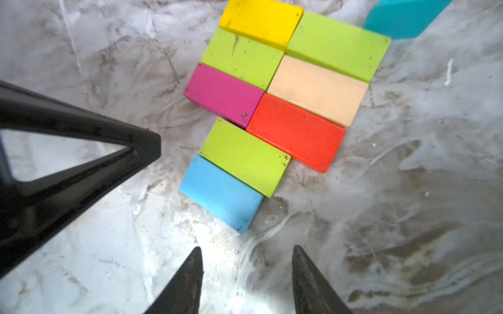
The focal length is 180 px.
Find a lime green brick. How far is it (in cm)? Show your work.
Location: (243, 58)
Endpoints: (233, 76), (250, 39)
Apparent size = sqrt((250 - 233)**2 + (76 - 39)**2) = 41 px
Real size ~ 2.9 cm
Depth = focal length * real size / apparent size = 180 * 2.9 / 41 = 12.7 cm
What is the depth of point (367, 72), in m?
0.112
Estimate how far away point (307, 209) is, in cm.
12.3
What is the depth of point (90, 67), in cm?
18.6
